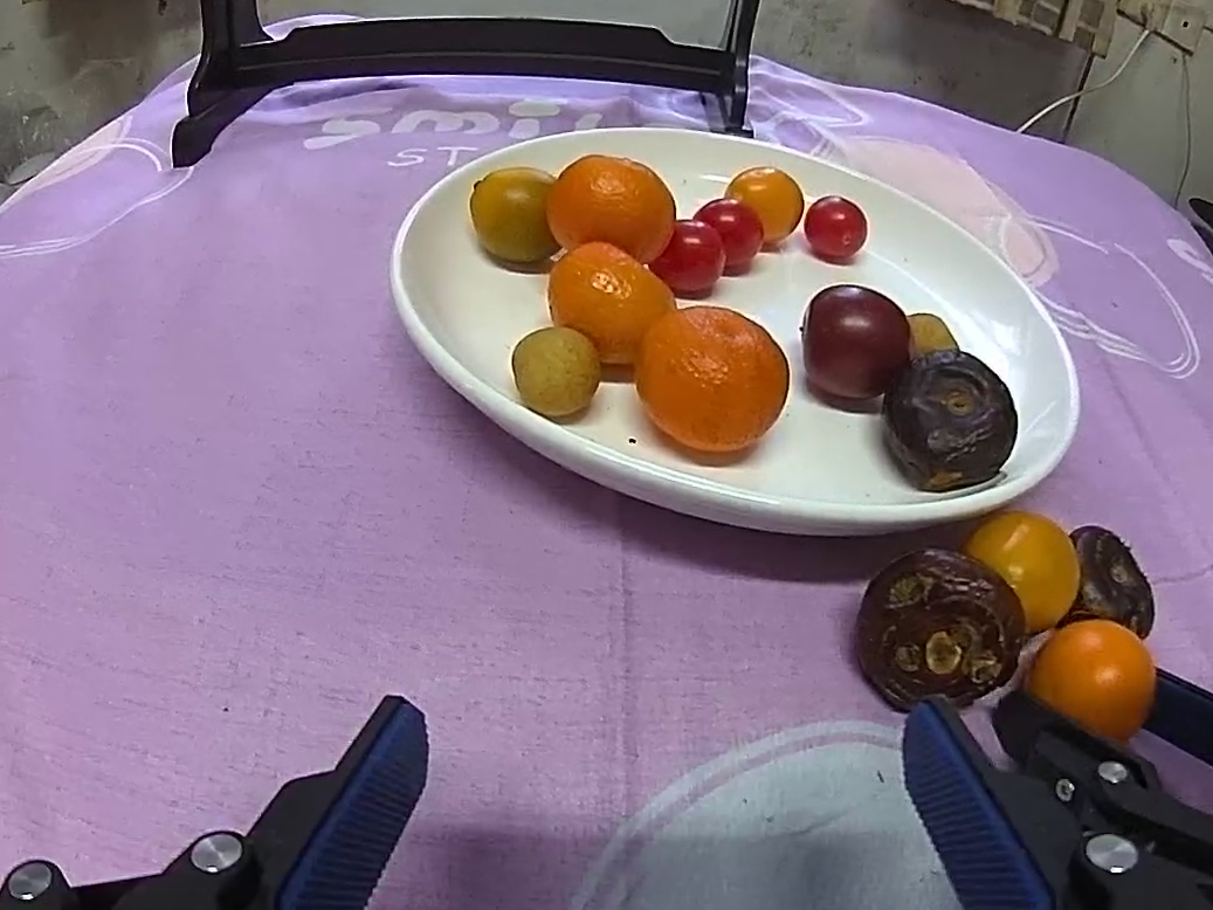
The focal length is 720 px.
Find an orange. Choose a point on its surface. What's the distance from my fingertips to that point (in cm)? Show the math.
Where the fingertips would meet: at (661, 708), depth ~ 13.1 cm
Orange: at (709, 371), depth ~ 19.1 cm
Forward = object depth - fingertip depth = 19.1 - 13.1 = 6.0 cm
Right of the fingertips ~ 1.3 cm
Down from the fingertips ~ -7.5 cm
Straight-line distance = sqrt(forward**2 + right**2 + down**2) = sqrt(6.0**2 + 1.3**2 + (-7.5)**2) = 9.7 cm
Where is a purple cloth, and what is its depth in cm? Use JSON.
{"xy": [144, 497], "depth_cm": 17.9}
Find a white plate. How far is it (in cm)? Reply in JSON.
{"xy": [820, 471], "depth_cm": 21.7}
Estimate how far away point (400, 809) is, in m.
0.10
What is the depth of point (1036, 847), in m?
0.07
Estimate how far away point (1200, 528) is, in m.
0.24
